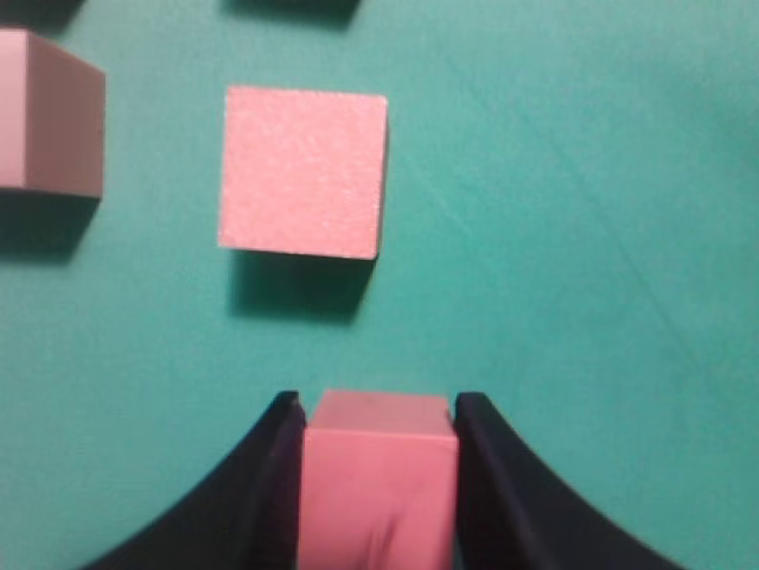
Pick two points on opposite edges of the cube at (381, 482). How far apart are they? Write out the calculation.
Physical span ~ 2.7 cm
Edge pixels: (302, 478), (457, 486)
Span in pixels = sqrt((457 - 302)**2 + (486 - 478)**2) = 155 px
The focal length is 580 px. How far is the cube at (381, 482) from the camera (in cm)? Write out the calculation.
Depth = focal length * physical span / span in pixels = 580 * 2.7 / 155 = 10.1 cm
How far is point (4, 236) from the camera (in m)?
0.142
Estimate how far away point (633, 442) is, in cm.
14.3
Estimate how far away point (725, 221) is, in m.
0.140
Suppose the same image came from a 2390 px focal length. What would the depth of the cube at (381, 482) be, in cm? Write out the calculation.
Depth = focal length * physical span / span in pixels = 2390 * 2.7 / 155 = 41.6 cm
